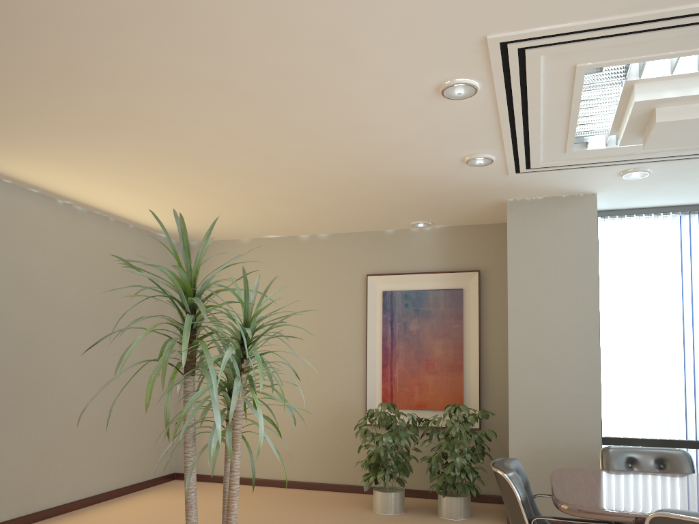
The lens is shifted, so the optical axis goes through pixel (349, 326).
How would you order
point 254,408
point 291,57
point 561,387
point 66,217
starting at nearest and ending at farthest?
1. point 254,408
2. point 291,57
3. point 561,387
4. point 66,217

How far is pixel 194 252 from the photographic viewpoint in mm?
7775

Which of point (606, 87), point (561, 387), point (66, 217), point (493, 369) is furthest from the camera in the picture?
point (493, 369)

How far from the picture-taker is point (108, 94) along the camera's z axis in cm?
355

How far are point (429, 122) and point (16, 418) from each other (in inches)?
170

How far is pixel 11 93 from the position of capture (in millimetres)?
3544

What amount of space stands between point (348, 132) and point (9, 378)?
3661 millimetres

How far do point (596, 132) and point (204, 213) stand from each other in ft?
12.7

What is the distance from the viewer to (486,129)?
4033mm

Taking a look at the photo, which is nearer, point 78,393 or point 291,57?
point 291,57

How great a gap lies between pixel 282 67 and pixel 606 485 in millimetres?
3046

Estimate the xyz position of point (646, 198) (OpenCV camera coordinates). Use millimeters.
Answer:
(2763, -1191, 5607)

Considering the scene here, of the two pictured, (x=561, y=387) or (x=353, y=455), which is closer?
(x=561, y=387)

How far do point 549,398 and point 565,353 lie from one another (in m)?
0.43

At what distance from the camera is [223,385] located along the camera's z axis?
2477 millimetres

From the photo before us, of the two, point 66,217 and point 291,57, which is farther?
point 66,217

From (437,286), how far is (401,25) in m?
4.14

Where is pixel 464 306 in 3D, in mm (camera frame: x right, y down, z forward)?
(1274, -222, 6665)

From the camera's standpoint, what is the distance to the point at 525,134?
408 centimetres

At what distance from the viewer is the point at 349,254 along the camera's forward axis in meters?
7.13

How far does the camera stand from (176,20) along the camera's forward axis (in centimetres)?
279

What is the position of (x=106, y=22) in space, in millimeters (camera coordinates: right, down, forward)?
(-1132, -1414, 2801)

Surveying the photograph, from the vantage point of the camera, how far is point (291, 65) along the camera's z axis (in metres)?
3.19
